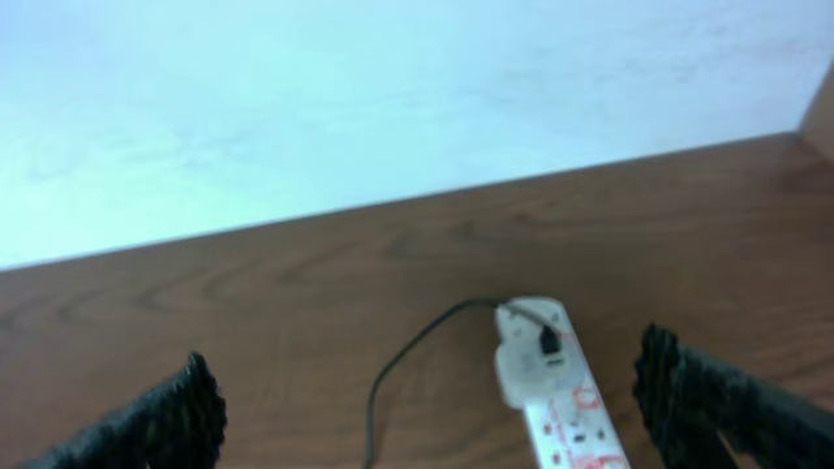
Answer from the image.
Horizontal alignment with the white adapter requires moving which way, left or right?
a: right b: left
a
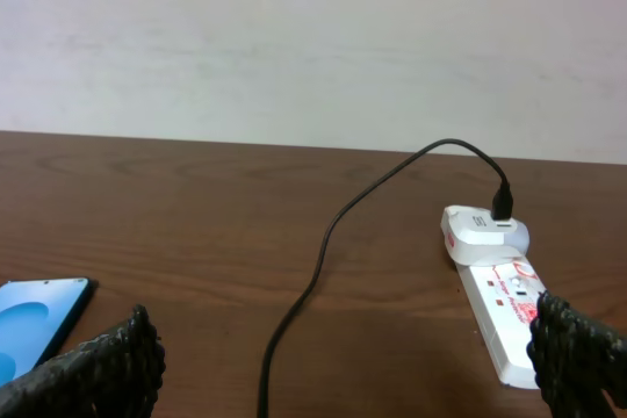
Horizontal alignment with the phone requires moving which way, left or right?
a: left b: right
a
